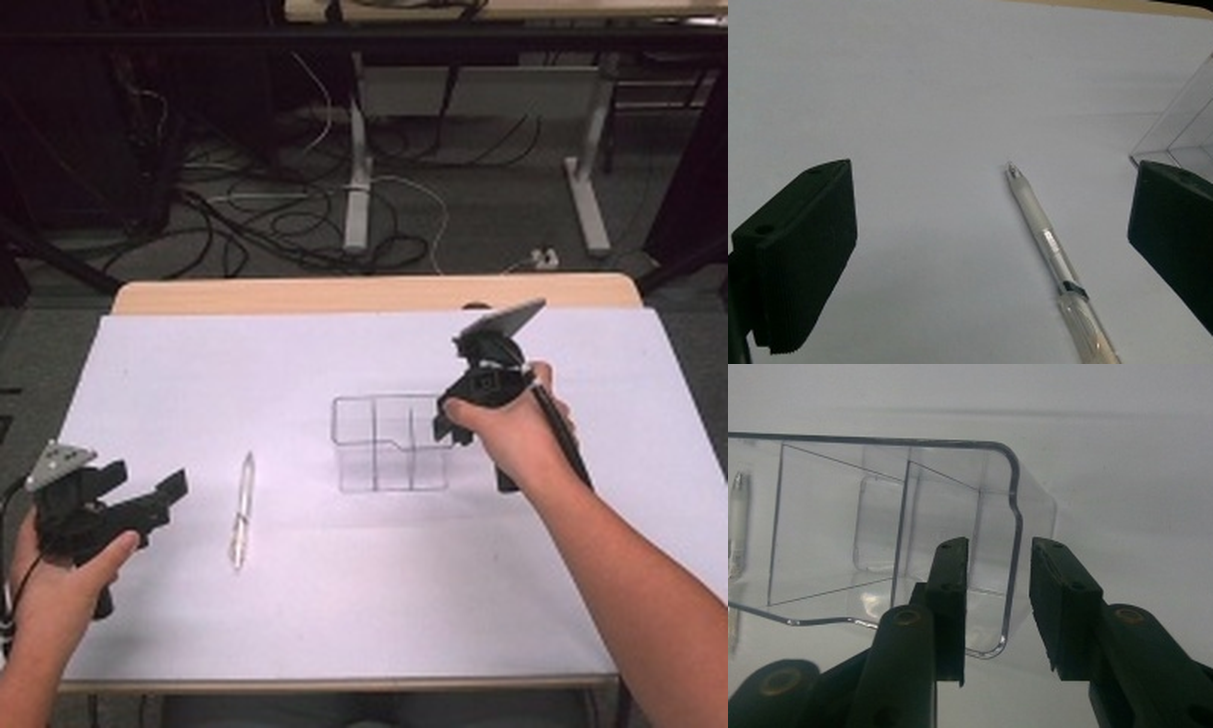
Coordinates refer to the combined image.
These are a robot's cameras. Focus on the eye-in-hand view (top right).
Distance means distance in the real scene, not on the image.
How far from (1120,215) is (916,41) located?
0.716 ft

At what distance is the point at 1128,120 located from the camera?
1.054 ft

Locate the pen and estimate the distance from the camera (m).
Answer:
(1055, 262), 0.200 m

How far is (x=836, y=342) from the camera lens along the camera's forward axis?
156mm

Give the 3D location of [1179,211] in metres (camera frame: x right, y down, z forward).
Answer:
(0.050, 0.007, 0.089)

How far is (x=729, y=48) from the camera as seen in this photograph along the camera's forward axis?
25.7 centimetres

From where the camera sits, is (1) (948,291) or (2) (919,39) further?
(2) (919,39)

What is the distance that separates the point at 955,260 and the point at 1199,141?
18.8cm

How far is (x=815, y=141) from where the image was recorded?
0.222 m

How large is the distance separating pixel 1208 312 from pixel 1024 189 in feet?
0.490

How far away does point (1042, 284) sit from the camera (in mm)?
198

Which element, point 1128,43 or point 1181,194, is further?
point 1128,43

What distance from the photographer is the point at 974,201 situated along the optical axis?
0.223 m

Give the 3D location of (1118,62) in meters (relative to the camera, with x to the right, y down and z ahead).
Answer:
(0.155, -0.126, 0.385)

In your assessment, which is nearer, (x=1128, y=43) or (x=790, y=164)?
(x=790, y=164)

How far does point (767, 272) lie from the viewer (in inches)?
2.58

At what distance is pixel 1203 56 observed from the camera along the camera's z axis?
17.77 inches

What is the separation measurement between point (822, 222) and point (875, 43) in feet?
0.846
